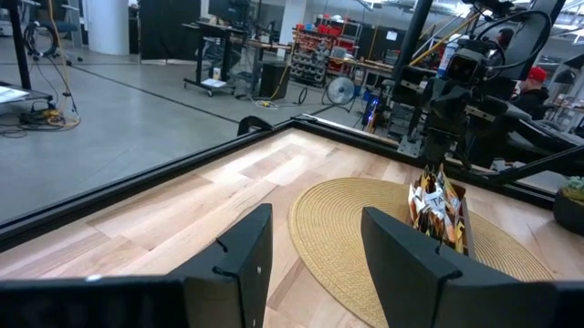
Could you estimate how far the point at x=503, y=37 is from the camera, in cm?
About 46.8 centimetres from the camera.

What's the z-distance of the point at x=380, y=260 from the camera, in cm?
About 8.8 centimetres from the camera.

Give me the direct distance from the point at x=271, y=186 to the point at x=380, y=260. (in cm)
That's roughly 34.1 centimetres.

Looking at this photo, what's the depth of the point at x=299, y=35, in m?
I'd estimate 3.760 metres.

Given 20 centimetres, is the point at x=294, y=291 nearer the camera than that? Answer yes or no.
No

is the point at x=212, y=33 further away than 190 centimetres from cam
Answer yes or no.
Yes

